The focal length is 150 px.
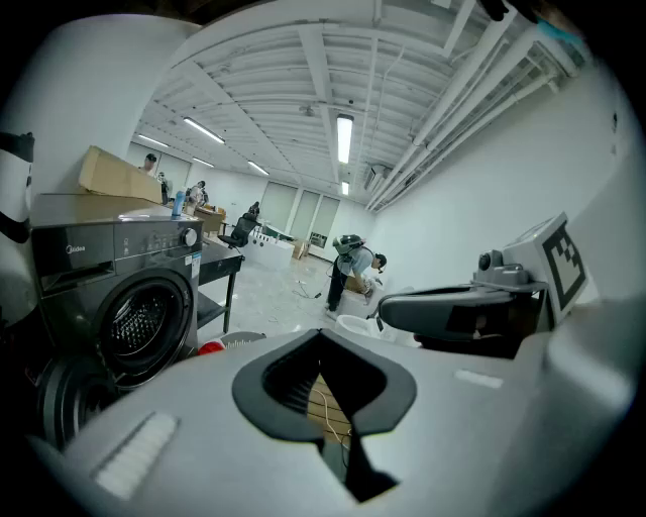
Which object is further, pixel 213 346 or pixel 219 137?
pixel 219 137

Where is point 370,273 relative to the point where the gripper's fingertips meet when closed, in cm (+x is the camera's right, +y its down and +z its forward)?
(94.3, 25.9, 263.9)

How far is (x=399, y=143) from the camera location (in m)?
1.866

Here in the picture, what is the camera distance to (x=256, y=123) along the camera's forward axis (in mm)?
2320

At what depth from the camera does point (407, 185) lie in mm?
2635

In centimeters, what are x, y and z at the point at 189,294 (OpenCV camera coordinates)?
(-57.8, 16.8, 54.1)

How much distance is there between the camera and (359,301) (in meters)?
2.206

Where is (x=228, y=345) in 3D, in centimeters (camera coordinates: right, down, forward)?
(-49.6, 48.6, 68.3)

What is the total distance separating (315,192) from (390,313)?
512.4cm

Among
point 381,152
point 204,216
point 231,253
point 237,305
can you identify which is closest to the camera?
point 231,253

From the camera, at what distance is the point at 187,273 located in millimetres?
495

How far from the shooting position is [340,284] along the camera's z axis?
2.252m

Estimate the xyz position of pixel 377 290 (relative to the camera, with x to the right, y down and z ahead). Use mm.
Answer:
(828, 493, 2106)

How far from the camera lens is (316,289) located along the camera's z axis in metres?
3.196

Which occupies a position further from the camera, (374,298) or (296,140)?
(296,140)

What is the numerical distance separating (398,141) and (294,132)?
192.4 cm

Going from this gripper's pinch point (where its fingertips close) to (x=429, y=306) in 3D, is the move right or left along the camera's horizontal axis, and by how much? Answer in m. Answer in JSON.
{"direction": "right", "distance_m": 0.066}

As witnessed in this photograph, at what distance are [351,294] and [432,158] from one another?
231.3 centimetres

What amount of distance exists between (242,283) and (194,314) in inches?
77.01

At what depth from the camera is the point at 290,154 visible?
354.6cm

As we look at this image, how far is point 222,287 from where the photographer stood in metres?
2.092

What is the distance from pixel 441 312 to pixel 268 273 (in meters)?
3.390

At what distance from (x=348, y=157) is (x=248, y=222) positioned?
8.548ft

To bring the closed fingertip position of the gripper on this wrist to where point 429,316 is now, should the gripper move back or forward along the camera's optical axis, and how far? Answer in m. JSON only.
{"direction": "back", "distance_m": 0.023}

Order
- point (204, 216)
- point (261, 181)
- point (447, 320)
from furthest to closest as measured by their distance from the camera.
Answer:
1. point (261, 181)
2. point (204, 216)
3. point (447, 320)

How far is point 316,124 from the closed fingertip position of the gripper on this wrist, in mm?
2988
